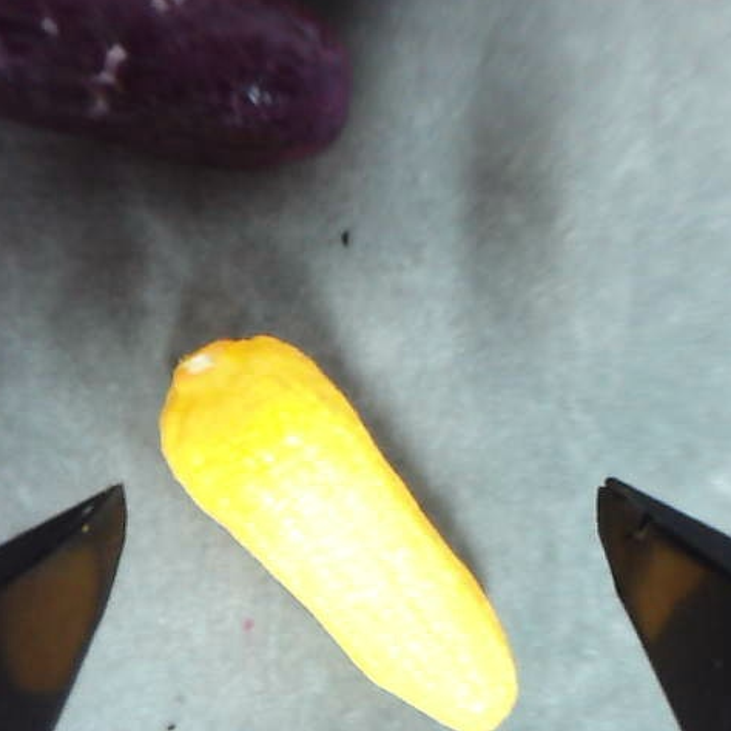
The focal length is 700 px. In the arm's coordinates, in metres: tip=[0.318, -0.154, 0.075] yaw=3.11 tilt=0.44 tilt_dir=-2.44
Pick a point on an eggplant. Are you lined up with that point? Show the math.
Eggplant: pixel (105, 68)
Going straight down, the gripper lands at: (329, 477)
Error right in the picture: about -0.044 m
Error up in the picture: about 0.084 m
Picture right, in the arm's axes = (cos(yaw), sin(yaw)) = (cos(3.11), sin(3.11)) = (-1.000, 0.032)
Picture up, in the arm's axes = (-sin(yaw), cos(yaw)) = (-0.032, -1.000)
Move = error right * picture right + error up * picture up = -0.044 * (-1.000, 0.032) + 0.084 * (-0.032, -1.000) = (0.041, -0.085) m
Goal = tip + move = (0.318, -0.154) + (0.041, -0.085) = (0.359, -0.239) m
Distance to move = sqrt(0.041^2 + (-0.085)^2) = 0.094 m
Lined up (within 0.02 m)? 0.094 >= 0.02, so no
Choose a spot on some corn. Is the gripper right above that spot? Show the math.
Corn: pixel (330, 525)
Going straight down, the gripper lands at: (329, 477)
Error right in the picture: about 0.000 m
Error up in the picture: about -0.011 m
Picture right, in the arm's axes = (cos(yaw), sin(yaw)) = (cos(3.11), sin(3.11)) = (-1.000, 0.032)
Picture up, in the arm's axes = (-sin(yaw), cos(yaw)) = (-0.032, -1.000)
Move = error right * picture right + error up * picture up = 0.000 * (-1.000, 0.032) + (-0.011) * (-0.032, -1.000) = (0.000, 0.011) m
Goal = tip + move = (0.318, -0.154) + (0.000, 0.011) = (0.318, -0.143) m
Distance to move = sqrt(0.000^2 + 0.011^2) = 0.011 m
Lined up (within 0.02 m)? 0.011 < 0.02, so yes
